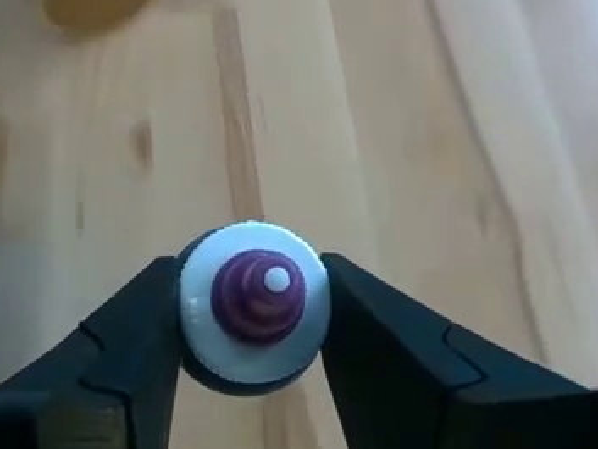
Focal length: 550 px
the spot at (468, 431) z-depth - 0.061 m
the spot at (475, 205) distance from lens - 0.241 m
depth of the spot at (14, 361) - 0.201 m
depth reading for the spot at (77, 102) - 0.234 m
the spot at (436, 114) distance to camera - 0.252 m
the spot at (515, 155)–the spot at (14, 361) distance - 0.221 m
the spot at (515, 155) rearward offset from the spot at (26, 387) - 0.194 m
